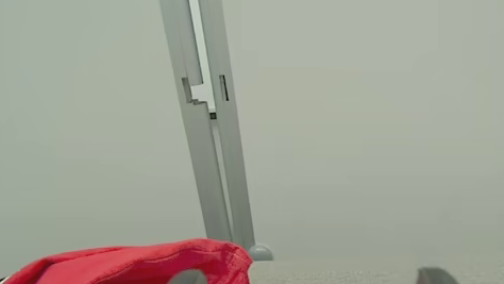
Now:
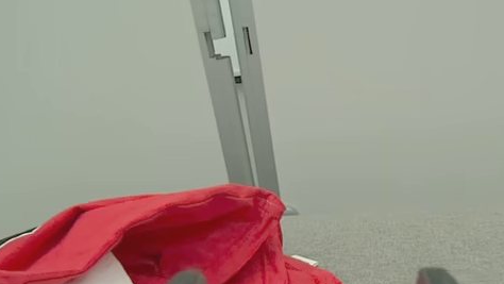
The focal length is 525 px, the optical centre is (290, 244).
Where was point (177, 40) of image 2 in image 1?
[154, 85]
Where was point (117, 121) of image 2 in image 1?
[93, 162]
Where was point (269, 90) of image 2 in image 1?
[245, 136]
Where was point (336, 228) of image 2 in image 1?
[304, 276]
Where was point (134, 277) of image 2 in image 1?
out of view
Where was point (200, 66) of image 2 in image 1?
[176, 110]
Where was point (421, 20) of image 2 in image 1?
[391, 73]
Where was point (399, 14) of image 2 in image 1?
[369, 66]
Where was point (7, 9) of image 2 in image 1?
out of view
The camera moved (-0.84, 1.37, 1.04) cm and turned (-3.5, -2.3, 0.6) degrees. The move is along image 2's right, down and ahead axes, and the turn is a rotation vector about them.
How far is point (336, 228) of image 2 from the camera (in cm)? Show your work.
Same point in image 1: (304, 276)
Lens distortion: small
With the camera's turn undone = (304, 276) rotated by (3.5, 2.3, -0.6) degrees = (325, 244)
Disparity in y = 244 - 228 = 16 px
Pixels from centre = 244 - 244 = 0 px
Depth = (focal length × move down - pixels from centre × move ahead) / disparity = (525 × 1.37 - 0 × 1.04) / 16 = (719.25 - 0) / 16 = 719.25 / 16 = 45.0 cm
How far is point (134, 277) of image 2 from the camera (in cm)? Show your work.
Same point in image 1: out of view, so can't triangulate
Depth ≈ 31.6 cm
